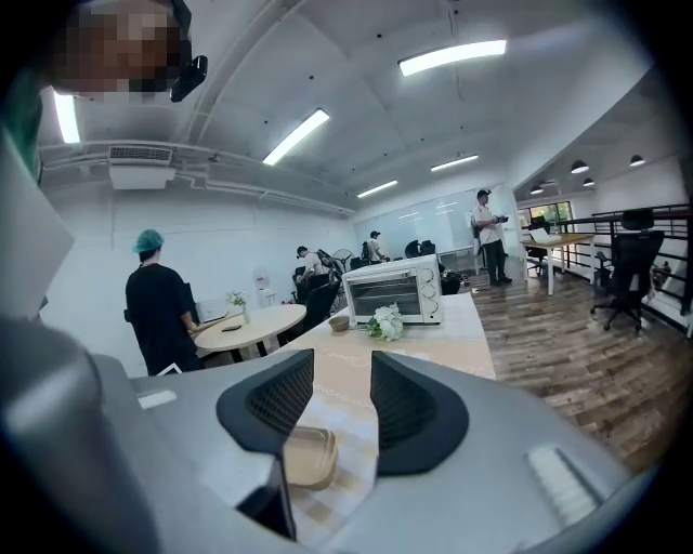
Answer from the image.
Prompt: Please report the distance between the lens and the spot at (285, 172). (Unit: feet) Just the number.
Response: 12.3

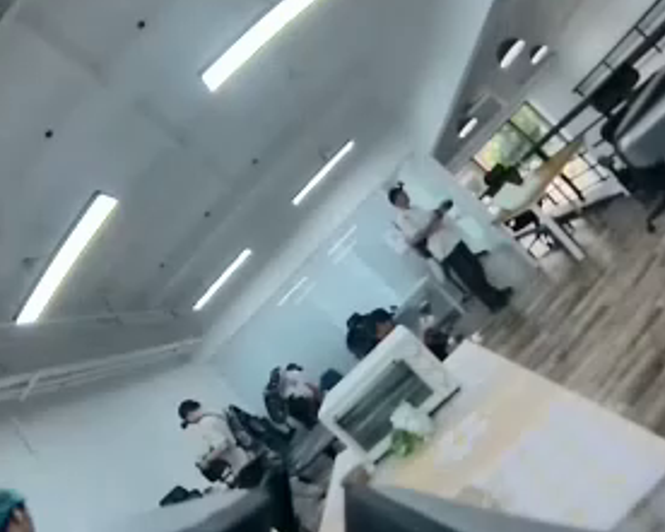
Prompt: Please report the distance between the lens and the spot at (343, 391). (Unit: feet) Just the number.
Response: 4.0

